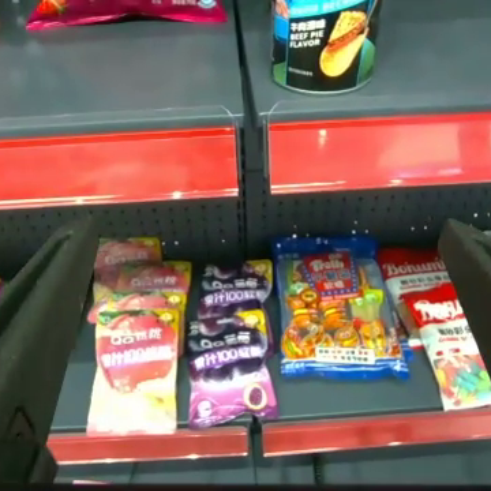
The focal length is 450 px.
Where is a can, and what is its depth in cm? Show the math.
Location: (325, 29)
Endpoints: (273, 47), (374, 47)
Apparent span = 374 - 273 = 101 px
Physical span ≈ 5.9 cm
Distance from the camera = focal length * physical span / apparent span = 450 * 5.9 / 101 = 26.3 cm
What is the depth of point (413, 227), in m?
0.730
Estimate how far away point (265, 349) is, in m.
0.598
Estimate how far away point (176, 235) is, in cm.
71.3
